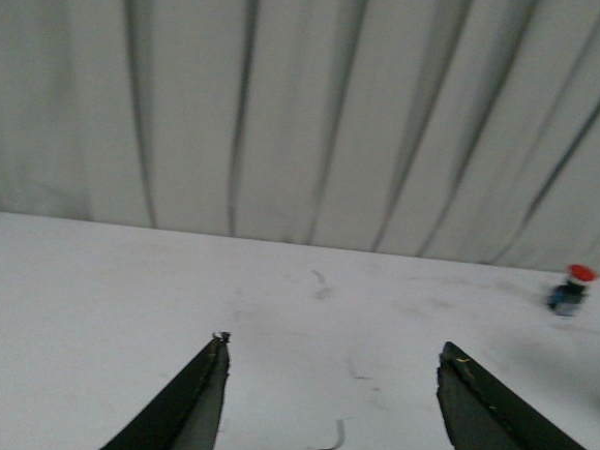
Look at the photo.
The real-world length of the red button comes to approximately 82 mm.
The distance from the camera to the red button is 607 mm.
